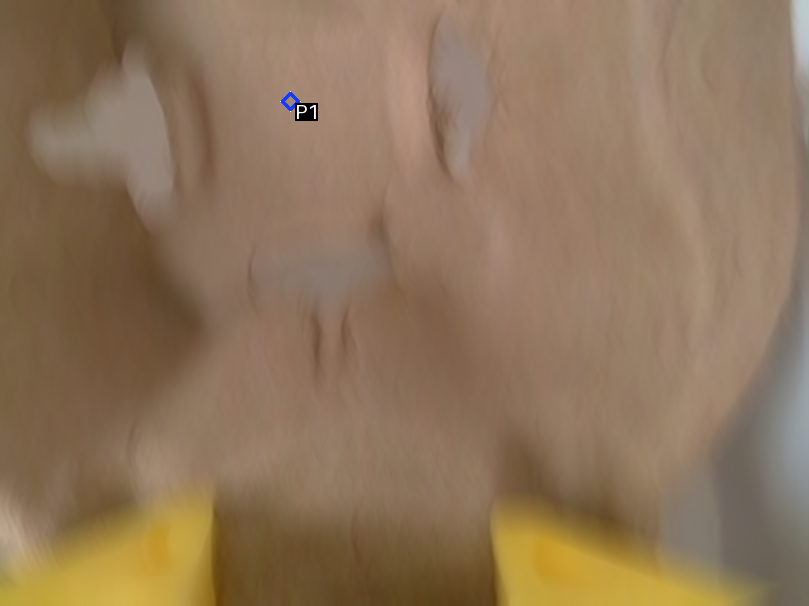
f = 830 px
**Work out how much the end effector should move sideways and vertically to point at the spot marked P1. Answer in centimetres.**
Roughly 1.0cm to the left and 3.7cm up.

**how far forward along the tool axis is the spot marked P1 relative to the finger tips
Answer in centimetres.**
Around 4.9cm forward.

